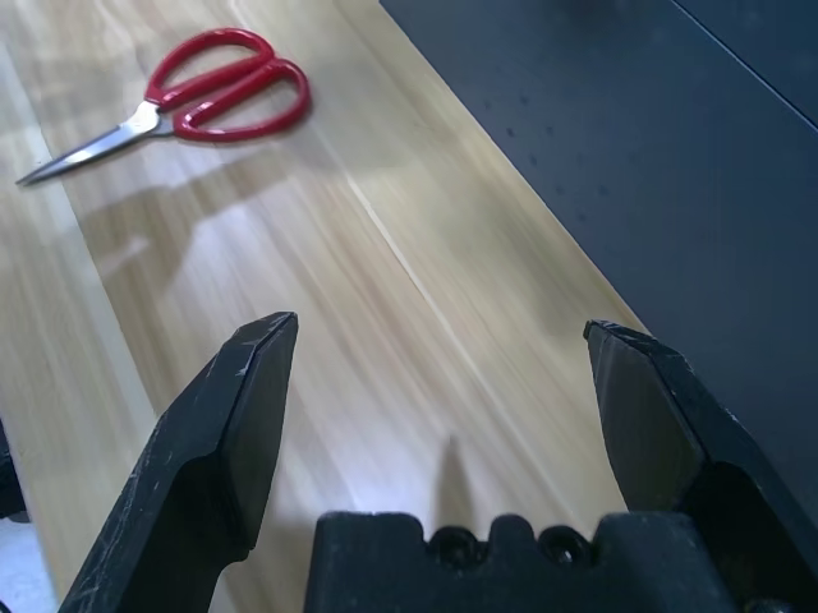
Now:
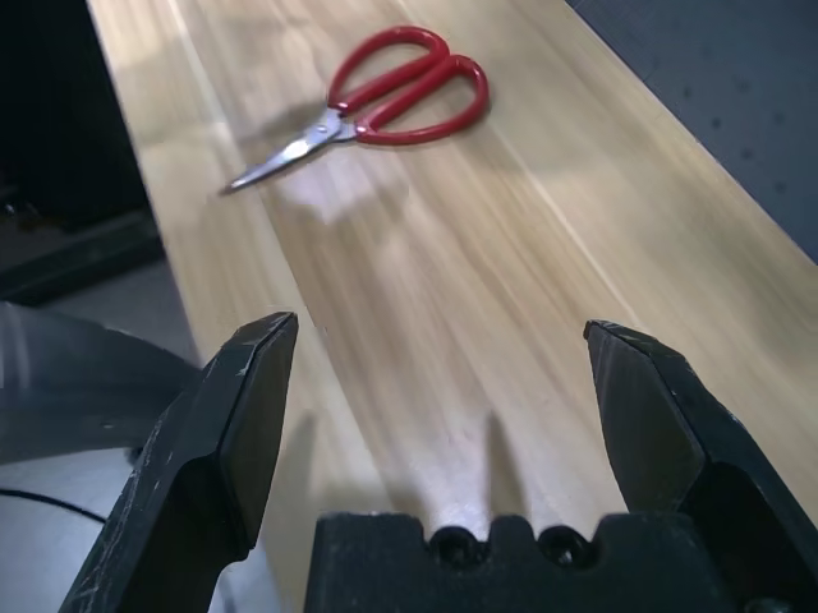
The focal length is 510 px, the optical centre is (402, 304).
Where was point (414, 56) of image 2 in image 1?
[240, 58]
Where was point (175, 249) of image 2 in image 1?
out of view
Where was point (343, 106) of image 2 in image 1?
[163, 102]
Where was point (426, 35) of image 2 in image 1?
[253, 38]
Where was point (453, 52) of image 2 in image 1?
[278, 56]
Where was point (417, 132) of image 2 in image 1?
[238, 129]
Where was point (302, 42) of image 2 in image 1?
[125, 38]
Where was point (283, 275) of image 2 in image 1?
[84, 267]
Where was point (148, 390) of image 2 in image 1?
out of view
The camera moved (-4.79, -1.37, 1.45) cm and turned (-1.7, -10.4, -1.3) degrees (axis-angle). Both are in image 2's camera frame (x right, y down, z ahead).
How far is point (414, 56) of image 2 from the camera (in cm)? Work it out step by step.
In image 1: (240, 58)
Lens distortion: small
Corrected for the turn = (240, 58) rotated by (1.7, 10.4, 1.3) degrees = (341, 47)
Parallax in x = 341 - 414 = -73 px
Pixels from centre = 341 - 402 = -61 px
Depth = (focal length * move right - pixels from centre * move ahead) / parallax = (510 * (-4.79) - (-61) * 1.45) / (-73) = (-2442.9 - (-88.45)) / (-73) = -2354.45 / (-73) = 32.3 cm
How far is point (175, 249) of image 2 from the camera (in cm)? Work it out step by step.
In image 1: out of view, so can't triangulate
Depth: about 26.1 cm
